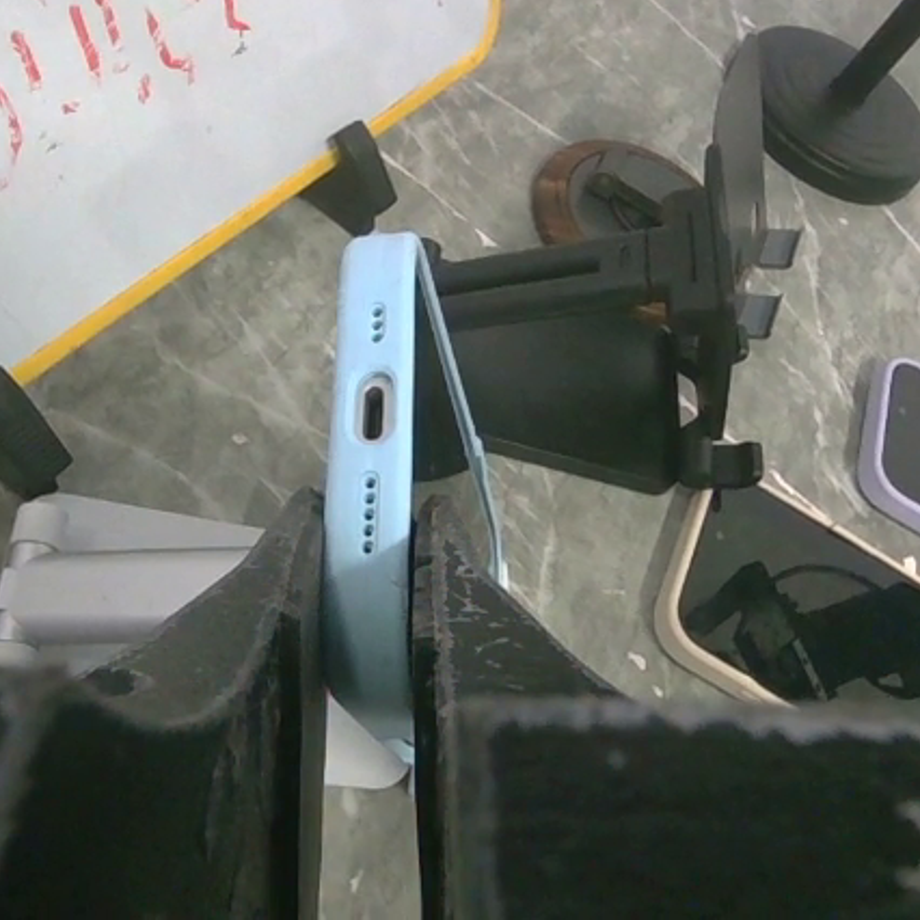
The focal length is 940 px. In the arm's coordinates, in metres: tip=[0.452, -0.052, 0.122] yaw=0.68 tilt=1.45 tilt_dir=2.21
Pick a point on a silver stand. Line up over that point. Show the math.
Silver stand: pixel (102, 569)
Spot straight below the gripper: (382, 516)
Gap right in the picture ≈ -0.046 m
Gap up in the picture ≈ 0.019 m, after correcting for the viewing angle (in raw pixels, the point is below the landing spot)
Picture right, in the arm's axes = (cos(yaw), sin(yaw)) = (cos(0.68), sin(0.68)) = (0.778, 0.629)
Picture up, in the arm's axes = (-sin(yaw), cos(yaw)) = (-0.629, 0.778)
Move = gap right × picture right + gap up × picture up = -0.046 × (0.778, 0.629) + 0.019 × (-0.629, 0.778) = (-0.048, -0.014) m
Target = tip + move = (0.452, -0.052) + (-0.048, -0.014) = (0.404, -0.066) m
Length of the move = √((-0.048)² + (-0.014)²) = 0.050 m
Lined up already (within 0.02 m)? 0.050 ≥ 0.02, so no
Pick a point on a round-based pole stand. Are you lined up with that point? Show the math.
Round-based pole stand: pixel (847, 122)
Spot straight below the gripper: (382, 516)
Gap right in the picture ≈ 0.256 m
Gap up in the picture ≈ 0.299 m
Picture right, in the arm's axes = (cos(yaw), sin(yaw)) = (cos(0.68), sin(0.68)) = (0.778, 0.629)
Picture up, in the arm's axes = (-sin(yaw), cos(yaw)) = (-0.629, 0.778)
Move = gap right × picture right + gap up × picture up = 0.256 × (0.778, 0.629) + 0.299 × (-0.629, 0.778) = (0.011, 0.394) m
Target = tip + move = (0.452, -0.052) + (0.011, 0.394) = (0.463, 0.342) m
Length of the move = √(0.011² + 0.394²) = 0.394 m
Lined up (within 0.02 m)? 0.394 ≥ 0.02, so no
